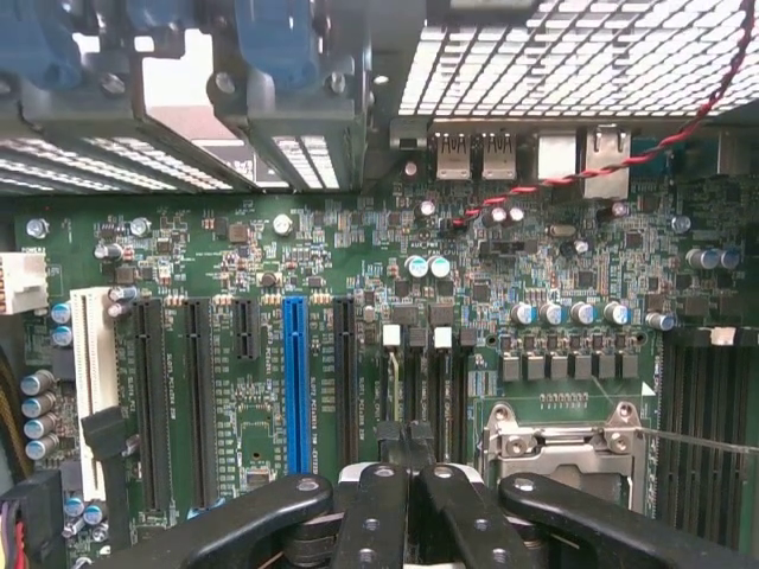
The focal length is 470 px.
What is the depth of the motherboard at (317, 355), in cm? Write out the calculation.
Real size ≈ 27.7 cm
Endpoints: (28, 373), (665, 334)
Size in pixels = sqrt((665 - 28)^2 + (373 - 334)^2) = 638 px
Distance = focal length * real size / size in pixels = 470 * 27.7 / 638 = 20.4 cm
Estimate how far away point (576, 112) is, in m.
0.157
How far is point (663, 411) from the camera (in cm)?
20.8
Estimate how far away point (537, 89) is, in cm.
13.3
